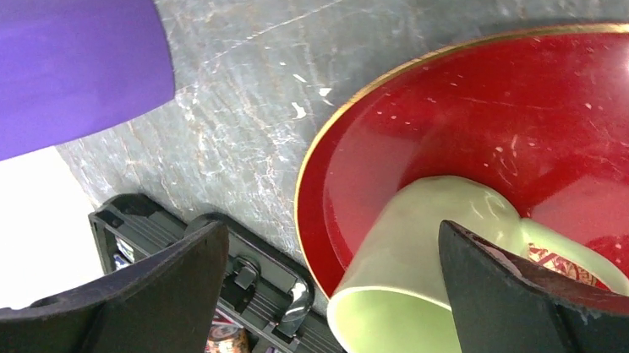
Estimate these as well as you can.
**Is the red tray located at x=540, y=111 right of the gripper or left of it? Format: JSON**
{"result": "right"}

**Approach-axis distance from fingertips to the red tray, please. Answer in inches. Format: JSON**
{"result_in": 1.9}

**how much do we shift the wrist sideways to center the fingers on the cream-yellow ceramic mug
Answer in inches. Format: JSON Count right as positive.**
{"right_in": 1.3}

